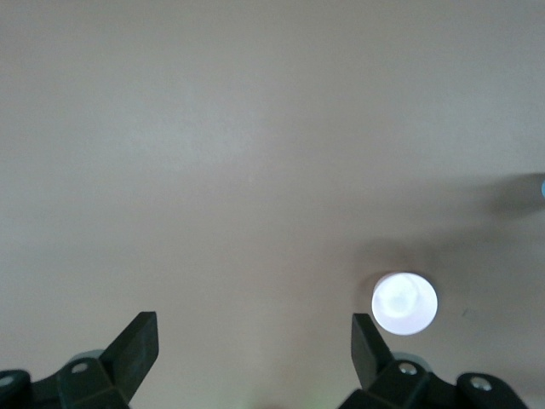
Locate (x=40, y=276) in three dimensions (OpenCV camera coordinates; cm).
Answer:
(-50.8, 14.8, 70.8)

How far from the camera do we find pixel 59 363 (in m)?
0.73

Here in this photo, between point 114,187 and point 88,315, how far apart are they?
292mm

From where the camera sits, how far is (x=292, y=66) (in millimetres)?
611

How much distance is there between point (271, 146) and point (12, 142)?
1.752 feet

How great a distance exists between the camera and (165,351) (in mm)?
710

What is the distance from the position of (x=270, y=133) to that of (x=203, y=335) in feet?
1.45

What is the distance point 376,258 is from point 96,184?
584 millimetres

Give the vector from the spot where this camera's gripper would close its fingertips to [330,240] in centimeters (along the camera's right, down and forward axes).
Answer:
(12.0, 0.2, 48.5)

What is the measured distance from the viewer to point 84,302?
0.71m

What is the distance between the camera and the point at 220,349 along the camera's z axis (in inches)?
27.52

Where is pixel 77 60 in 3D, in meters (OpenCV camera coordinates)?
(-0.388, -0.288, 0.640)

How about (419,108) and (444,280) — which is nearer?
(419,108)

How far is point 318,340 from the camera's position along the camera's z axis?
680 mm

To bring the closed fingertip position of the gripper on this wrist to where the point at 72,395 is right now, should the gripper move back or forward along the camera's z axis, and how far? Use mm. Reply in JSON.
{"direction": "back", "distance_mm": 74}

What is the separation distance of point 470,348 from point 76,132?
904 millimetres

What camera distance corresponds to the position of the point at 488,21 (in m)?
0.58

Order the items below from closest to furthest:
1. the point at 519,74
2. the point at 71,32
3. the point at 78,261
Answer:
the point at 519,74 → the point at 71,32 → the point at 78,261

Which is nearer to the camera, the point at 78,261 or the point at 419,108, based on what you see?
the point at 419,108

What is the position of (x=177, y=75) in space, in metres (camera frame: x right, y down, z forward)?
(-0.187, -0.254, 0.629)

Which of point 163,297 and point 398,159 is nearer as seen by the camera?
point 398,159

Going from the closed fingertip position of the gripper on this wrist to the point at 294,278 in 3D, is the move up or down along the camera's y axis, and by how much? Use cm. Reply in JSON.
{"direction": "down", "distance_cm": 7.9}

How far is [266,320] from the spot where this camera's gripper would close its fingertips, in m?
0.55

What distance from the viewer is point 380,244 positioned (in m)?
0.64

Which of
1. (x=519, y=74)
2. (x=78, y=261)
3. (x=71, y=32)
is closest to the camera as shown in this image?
(x=519, y=74)

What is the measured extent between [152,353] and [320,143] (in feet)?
1.76

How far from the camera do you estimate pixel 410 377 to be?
3.91 inches
